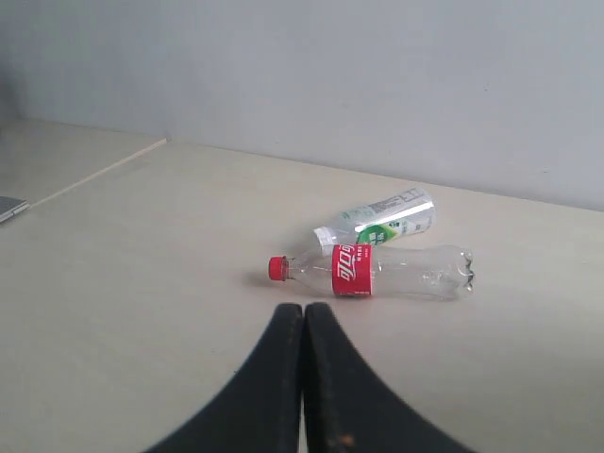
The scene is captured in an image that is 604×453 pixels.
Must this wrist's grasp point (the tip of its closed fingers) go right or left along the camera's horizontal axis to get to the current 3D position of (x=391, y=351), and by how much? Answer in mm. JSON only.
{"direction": "right", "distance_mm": 96}

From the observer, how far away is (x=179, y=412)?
0.466 m

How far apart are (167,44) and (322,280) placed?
68.0cm

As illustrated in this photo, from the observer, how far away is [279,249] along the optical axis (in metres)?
0.690

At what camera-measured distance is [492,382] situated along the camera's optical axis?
1.490 feet

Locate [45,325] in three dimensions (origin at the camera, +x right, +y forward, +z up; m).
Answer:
(-0.328, 0.605, -0.150)

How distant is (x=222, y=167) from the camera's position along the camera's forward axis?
97.3 cm

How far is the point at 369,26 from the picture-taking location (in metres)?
0.735

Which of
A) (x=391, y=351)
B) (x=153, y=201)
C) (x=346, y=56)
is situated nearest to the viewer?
(x=391, y=351)

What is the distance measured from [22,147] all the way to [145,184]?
1.704ft

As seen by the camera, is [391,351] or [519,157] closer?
[391,351]

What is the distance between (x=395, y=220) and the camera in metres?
0.636

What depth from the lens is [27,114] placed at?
1.473m

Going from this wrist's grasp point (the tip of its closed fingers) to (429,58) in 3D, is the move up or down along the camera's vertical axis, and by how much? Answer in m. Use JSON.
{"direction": "up", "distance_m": 0.261}

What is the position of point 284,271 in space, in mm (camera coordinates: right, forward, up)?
(-20, 590, -80)

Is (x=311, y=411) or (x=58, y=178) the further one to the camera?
(x=58, y=178)

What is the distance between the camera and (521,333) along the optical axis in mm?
503

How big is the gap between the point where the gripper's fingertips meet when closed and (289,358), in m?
0.031

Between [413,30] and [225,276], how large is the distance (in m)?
0.457

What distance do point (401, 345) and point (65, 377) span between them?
1.226ft

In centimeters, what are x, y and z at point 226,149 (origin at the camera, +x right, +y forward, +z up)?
(-16.9, 105.7, 13.4)

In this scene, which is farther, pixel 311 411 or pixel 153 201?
pixel 153 201

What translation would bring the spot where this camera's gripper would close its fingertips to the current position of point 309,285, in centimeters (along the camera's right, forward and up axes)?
(0.9, 45.9, -6.2)

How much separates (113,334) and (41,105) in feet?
3.571

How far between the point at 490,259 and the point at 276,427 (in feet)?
1.978

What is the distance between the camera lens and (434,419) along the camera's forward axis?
0.428 m

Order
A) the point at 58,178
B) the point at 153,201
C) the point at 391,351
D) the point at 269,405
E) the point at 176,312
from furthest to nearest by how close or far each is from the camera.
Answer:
1. the point at 58,178
2. the point at 153,201
3. the point at 176,312
4. the point at 391,351
5. the point at 269,405
